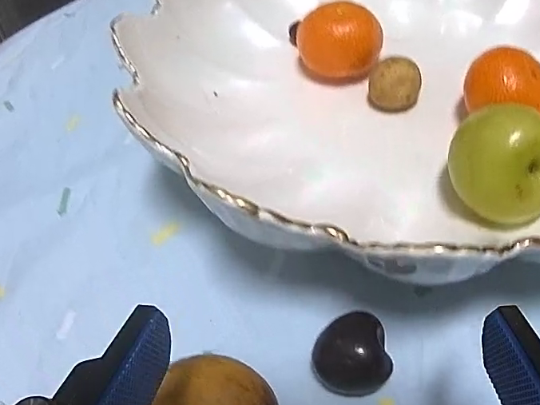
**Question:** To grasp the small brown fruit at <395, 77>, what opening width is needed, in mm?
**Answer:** 26 millimeters

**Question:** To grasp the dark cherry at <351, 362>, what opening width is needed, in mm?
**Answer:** 25 millimeters

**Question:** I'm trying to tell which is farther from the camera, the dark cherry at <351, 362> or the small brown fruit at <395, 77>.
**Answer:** the small brown fruit

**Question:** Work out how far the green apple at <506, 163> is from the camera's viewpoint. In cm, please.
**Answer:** 17.3 centimeters

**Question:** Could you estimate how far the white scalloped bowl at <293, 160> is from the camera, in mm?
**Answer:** 230 millimeters

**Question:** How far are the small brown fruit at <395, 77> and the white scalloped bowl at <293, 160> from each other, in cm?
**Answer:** 6.4 centimeters

